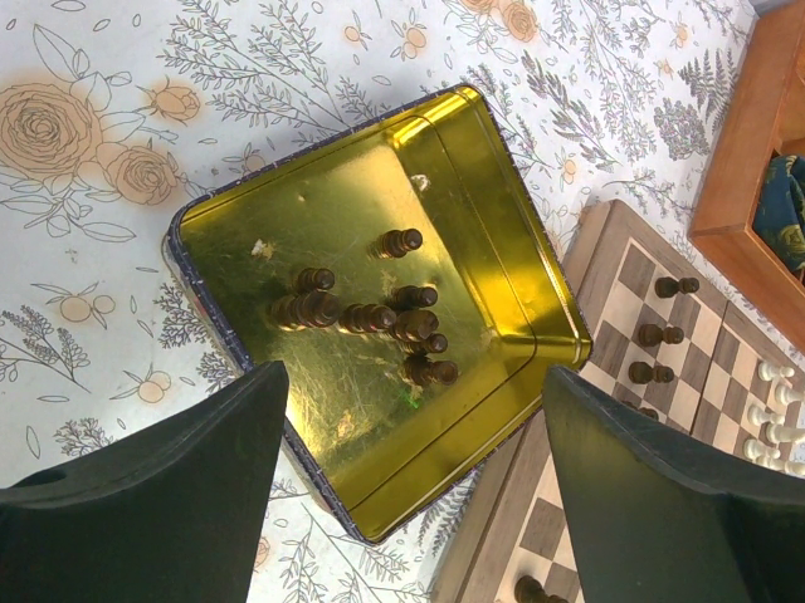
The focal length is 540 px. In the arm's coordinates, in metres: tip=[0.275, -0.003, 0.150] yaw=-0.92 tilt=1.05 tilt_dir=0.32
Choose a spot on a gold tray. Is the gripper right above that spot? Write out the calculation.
Gold tray: pixel (390, 436)
Spot straight below the gripper: (280, 365)
Offset right in the image ≈ 0.062 m
Offset up in the image ≈ -0.039 m
Image right, in the arm's axes = (cos(yaw), sin(yaw)) = (cos(-0.92), sin(-0.92)) = (0.606, -0.796)
Image up, in the arm's axes = (-sin(yaw), cos(yaw)) = (0.796, 0.606)
Move = offset right × image right + offset up × image up = 0.062 × (0.606, -0.796) + (-0.039) × (0.796, 0.606) = (0.007, -0.073) m
New position = tip + move = (0.275, -0.003) + (0.007, -0.073) = (0.282, -0.076) m
Length of the move = √(0.007² + (-0.073)²) = 0.073 m
Lined up (within 0.02 m)? 0.073 ≥ 0.02, so no
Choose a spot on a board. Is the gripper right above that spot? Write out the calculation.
Board: pixel (513, 539)
Spot straight below the gripper: (280, 365)
Offset right in the image ≈ 0.135 m
Offset up in the image ≈ -0.102 m
Image right, in the arm's axes = (cos(yaw), sin(yaw)) = (cos(-0.92), sin(-0.92)) = (0.606, -0.796)
Image up, in the arm's axes = (-sin(yaw), cos(yaw)) = (0.796, 0.606)
Move = offset right × image right + offset up × image up = 0.135 × (0.606, -0.796) + (-0.102) × (0.796, 0.606) = (0.001, -0.169) m
New position = tip + move = (0.275, -0.003) + (0.001, -0.169) = (0.276, -0.172) m
Length of the move = √(0.001² + (-0.169)²) = 0.169 m
Lined up (within 0.02 m)? 0.169 ≥ 0.02, so no
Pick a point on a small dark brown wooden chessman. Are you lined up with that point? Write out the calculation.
Small dark brown wooden chessman: pixel (687, 285)
Spot straight below the gripper: (280, 365)
Offset right in the image ≈ 0.265 m
Offset up in the image ≈ 0.054 m
Image right, in the arm's axes = (cos(yaw), sin(yaw)) = (cos(-0.92), sin(-0.92)) = (0.606, -0.796)
Image up, in the arm's axes = (-sin(yaw), cos(yaw)) = (0.796, 0.606)
Move = offset right × image right + offset up × image up = 0.265 × (0.606, -0.796) + 0.054 × (0.796, 0.606) = (0.204, -0.178) m
New position = tip + move = (0.275, -0.003) + (0.204, -0.178) = (0.479, -0.181) m
Length of the move = √(0.204² + (-0.178)²) = 0.271 m
Lined up (within 0.02 m)? 0.271 ≥ 0.02, so no
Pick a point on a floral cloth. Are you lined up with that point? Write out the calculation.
Floral cloth: pixel (790, 212)
Spot straight below the gripper: (280, 365)
Offset right in the image ≈ 0.360 m
Offset up in the image ≈ 0.113 m
Image right, in the arm's axes = (cos(yaw), sin(yaw)) = (cos(-0.92), sin(-0.92)) = (0.606, -0.796)
Image up, in the arm's axes = (-sin(yaw), cos(yaw)) = (0.796, 0.606)
Move = offset right × image right + offset up × image up = 0.360 × (0.606, -0.796) + 0.113 × (0.796, 0.606) = (0.308, -0.218) m
New position = tip + move = (0.275, -0.003) + (0.308, -0.218) = (0.583, -0.221) m
Length of the move = √(0.308² + (-0.218)²) = 0.377 m
Lined up (within 0.02 m)? 0.377 ≥ 0.02, so no
